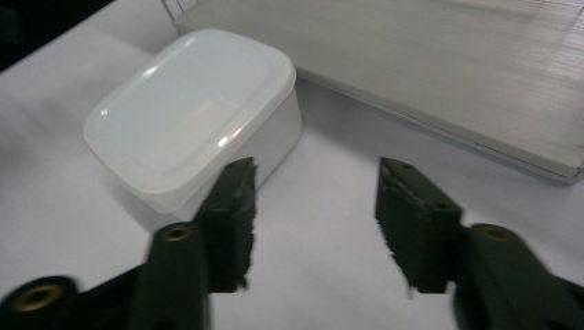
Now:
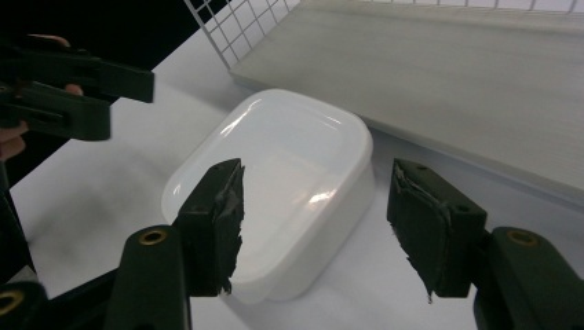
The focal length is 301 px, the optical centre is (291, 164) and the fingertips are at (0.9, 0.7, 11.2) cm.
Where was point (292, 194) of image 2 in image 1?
[205, 127]
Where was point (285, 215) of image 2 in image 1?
[201, 140]
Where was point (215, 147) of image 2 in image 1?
[141, 84]
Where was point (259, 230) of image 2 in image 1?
[173, 154]
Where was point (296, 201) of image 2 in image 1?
[209, 133]
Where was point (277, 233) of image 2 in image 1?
[192, 154]
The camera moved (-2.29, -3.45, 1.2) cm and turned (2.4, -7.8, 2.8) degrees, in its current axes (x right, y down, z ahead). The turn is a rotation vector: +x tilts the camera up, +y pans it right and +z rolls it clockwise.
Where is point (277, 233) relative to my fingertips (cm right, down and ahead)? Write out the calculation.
Match in image 1: (192, 154)
Lens distortion: small
Corrected for the turn = (192, 154) rotated by (-2.4, 7.8, -2.8) degrees = (236, 170)
Shift in y = 170 - 233 = -63 px
Pixels from centre = 170 - 164 = 6 px
Depth = (focal length * move down - pixels from centre * move ahead) / shift = (301 * (-3.45) - 6 * 1.2) / (-63) = (-1038.45 - 7.2) / (-63) = -1045.65 / (-63) = 16.6 cm
Right of the camera = (x - centre x) * depth / focal length = (277 - 291) * 16.6 / 301 = -0.8 cm
Down from the camera = (y - centre y) * depth / focal length = (233 - 164) * 16.6 / 301 = 3.8 cm
From the fingertips = (right, down, depth) - fingertips = (-0.8, 3.8, 16.6) - (0.9, 0.7, 11.2) = (-1.7, 3.1, 5.4) cm
Would the fingertips close on that exact spot? no
